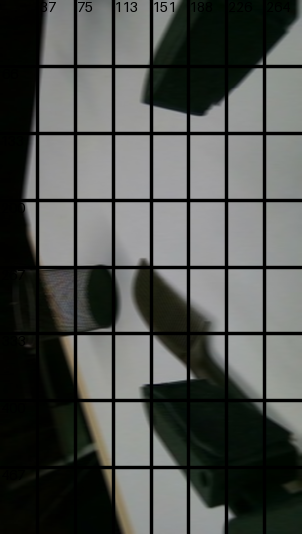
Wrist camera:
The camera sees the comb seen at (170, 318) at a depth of 24.3 centimetres.
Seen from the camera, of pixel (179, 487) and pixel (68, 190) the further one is pixel (68, 190).
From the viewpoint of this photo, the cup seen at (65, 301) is 29.2 centimetres away.
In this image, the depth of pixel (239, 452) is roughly 6.1 centimetres.
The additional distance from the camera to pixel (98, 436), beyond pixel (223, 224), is 26.5 centimetres.
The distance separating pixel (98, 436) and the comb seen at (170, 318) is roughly 34.6 centimetres.
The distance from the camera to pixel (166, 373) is 26.2 centimetres.
